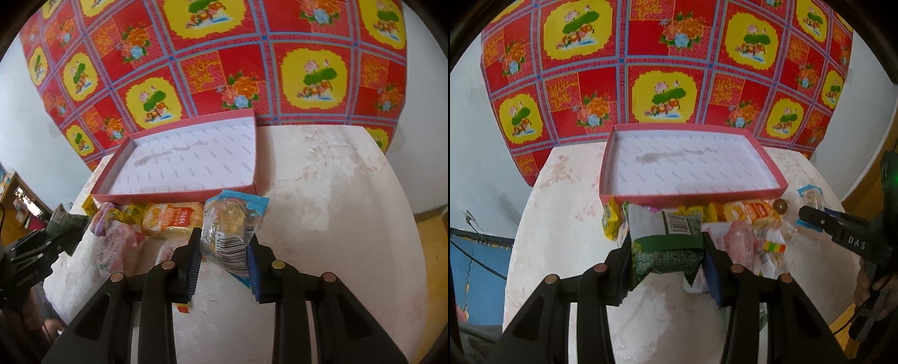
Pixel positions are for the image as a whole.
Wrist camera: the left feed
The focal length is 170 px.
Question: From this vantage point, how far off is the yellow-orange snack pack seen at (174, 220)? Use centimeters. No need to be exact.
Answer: 18 cm

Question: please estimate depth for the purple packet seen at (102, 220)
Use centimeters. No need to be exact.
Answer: 21 cm

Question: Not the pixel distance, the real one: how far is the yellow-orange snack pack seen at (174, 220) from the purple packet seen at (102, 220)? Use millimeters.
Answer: 138 mm

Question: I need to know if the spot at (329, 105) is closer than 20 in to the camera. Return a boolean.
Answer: true

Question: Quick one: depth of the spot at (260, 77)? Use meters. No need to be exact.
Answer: 0.23 m

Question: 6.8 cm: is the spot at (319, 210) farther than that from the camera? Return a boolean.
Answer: true

